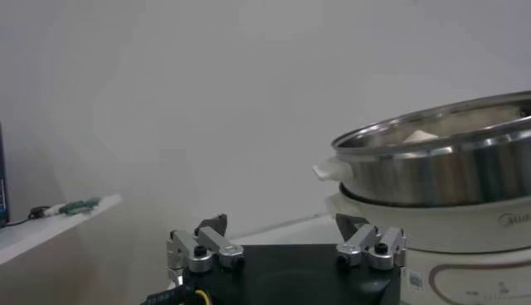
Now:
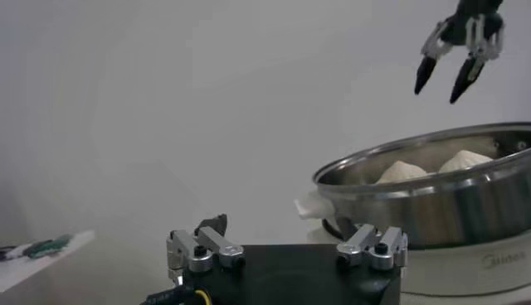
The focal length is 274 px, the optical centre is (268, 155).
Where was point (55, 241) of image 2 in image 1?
[86, 202]
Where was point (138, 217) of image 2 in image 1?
[161, 185]
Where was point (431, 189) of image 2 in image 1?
[450, 149]
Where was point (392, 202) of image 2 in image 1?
[409, 162]
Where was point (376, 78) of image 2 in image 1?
[398, 49]
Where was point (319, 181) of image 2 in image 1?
[339, 146]
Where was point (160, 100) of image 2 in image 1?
[181, 71]
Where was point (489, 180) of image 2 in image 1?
[510, 140]
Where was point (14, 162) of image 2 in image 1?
[47, 131]
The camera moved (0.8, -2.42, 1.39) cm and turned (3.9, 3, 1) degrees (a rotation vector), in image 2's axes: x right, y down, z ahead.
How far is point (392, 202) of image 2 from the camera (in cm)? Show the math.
Same point in image 1: (409, 162)
Lens distortion: small
With the camera's turn undone = (409, 162) rotated by (-3.9, -3, -1) degrees = (392, 178)
Parallax in y = 178 - 202 = -24 px
Pixels from centre = 178 - 155 = 23 px
Depth = (focal length × move down - pixels from centre × move ahead) / parallax = (274 × (-2.42) - 23 × 1.39) / (-24) = (-663.08 - 31.97) / (-24) = -695.05 / (-24) = 29.0 cm
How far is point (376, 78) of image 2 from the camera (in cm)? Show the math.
Same point in image 1: (398, 49)
Lens distortion: small
With the camera's turn undone = (398, 49) rotated by (-3.9, -3, -1) degrees = (376, 70)
Parallax in y = 70 - 78 = -8 px, too small to triangulate
Depth by eye ≈ 68.2 cm
